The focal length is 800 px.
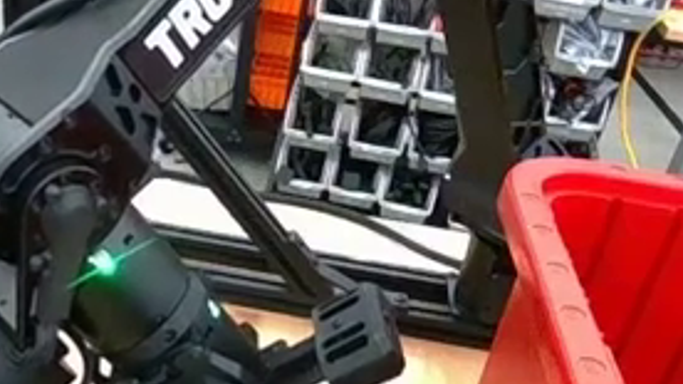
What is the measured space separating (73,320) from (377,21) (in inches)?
75.01

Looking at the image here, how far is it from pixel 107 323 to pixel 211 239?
1.086 ft

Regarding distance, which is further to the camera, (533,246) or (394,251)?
(394,251)

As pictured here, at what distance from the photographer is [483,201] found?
56.7 centimetres

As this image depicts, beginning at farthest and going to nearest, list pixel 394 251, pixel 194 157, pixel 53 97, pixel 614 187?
pixel 394 251, pixel 194 157, pixel 614 187, pixel 53 97

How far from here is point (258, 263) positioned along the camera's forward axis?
0.64 m

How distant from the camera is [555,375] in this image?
0.30 m

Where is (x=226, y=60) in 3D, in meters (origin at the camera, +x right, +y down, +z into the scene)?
(-0.413, -0.454, 2.853)

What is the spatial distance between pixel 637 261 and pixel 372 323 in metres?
0.17

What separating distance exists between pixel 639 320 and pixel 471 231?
0.516 feet

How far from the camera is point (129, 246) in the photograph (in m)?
0.33

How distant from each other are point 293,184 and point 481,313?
175.8 cm

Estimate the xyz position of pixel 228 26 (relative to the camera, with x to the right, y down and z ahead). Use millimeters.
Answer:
(-46, -65, 324)

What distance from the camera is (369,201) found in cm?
233.0

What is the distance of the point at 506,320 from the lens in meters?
0.43

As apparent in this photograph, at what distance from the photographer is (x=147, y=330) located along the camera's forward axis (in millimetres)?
331

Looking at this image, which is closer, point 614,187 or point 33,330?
point 33,330

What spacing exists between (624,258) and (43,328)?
307 millimetres

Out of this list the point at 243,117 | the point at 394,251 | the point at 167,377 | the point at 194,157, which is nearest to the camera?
the point at 167,377

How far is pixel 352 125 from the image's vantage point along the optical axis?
2284 millimetres

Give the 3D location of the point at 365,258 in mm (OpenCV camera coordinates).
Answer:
(17, 56, 673)

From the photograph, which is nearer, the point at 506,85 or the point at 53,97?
the point at 53,97

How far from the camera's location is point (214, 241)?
2.133 feet
